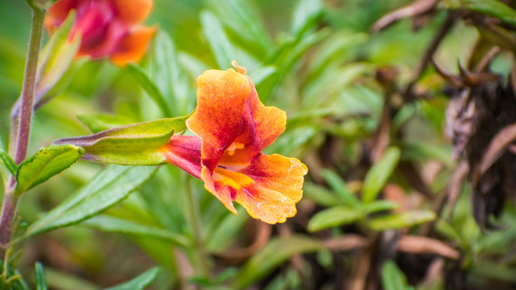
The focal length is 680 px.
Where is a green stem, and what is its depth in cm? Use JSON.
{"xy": [196, 230], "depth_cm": 15.2}
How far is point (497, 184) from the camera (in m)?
0.140
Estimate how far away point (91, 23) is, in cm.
14.7
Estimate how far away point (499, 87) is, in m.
0.137
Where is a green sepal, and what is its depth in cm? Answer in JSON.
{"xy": [130, 141], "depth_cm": 10.6}
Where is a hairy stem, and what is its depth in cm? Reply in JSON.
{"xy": [28, 85], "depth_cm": 10.9}
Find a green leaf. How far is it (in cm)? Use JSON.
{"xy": [92, 198], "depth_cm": 12.1}
